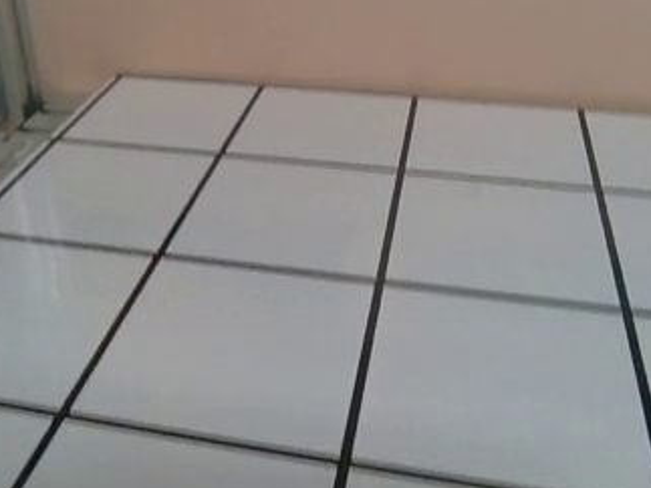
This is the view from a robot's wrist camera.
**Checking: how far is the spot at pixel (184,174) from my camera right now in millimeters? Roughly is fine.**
Looks like 420 mm.

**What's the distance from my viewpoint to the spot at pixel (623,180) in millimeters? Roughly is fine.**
Estimated at 421 mm.

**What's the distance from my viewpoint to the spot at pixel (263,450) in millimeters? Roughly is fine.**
About 265 mm.

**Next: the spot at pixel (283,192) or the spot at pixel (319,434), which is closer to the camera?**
The spot at pixel (319,434) is closer to the camera.

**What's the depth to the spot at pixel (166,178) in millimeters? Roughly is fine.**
Approximately 418 mm.

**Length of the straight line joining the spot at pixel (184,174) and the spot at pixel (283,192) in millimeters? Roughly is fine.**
Looks like 56 mm.

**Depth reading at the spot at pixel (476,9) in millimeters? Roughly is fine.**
It's roughly 478 mm from the lens.

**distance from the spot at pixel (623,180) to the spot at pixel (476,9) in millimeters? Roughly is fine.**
About 137 mm.

